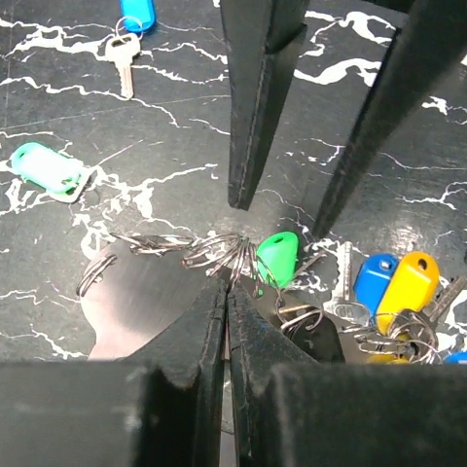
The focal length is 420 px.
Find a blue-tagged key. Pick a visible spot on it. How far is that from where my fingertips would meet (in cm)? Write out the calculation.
Where the fingertips would meet: at (226, 287), depth: about 14.9 cm
Blue-tagged key: at (378, 267), depth: about 21.5 cm
Ahead = object depth - fingertip depth = 21.5 - 14.9 = 6.6 cm
Right of the fingertips: about 7.7 cm
Down from the fingertips: about -0.3 cm
Straight-line distance = sqrt(ahead^2 + right^2 + down^2) = sqrt(6.6^2 + 7.7^2 + (-0.3)^2) = 10.1 cm
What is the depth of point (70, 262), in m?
0.24
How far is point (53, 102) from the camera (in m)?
0.28
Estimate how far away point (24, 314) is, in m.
0.23
